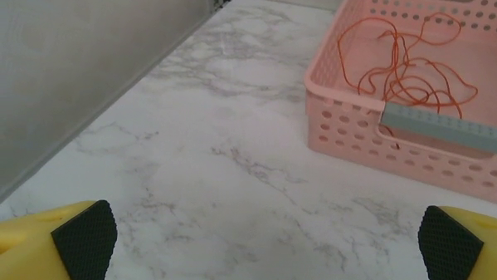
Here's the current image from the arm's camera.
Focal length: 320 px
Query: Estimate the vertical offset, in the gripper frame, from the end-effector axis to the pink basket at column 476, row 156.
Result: 6.5 cm down
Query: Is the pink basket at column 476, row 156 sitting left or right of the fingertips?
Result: right
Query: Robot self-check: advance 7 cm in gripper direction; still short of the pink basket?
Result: yes
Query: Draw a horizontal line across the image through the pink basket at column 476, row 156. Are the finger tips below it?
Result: yes
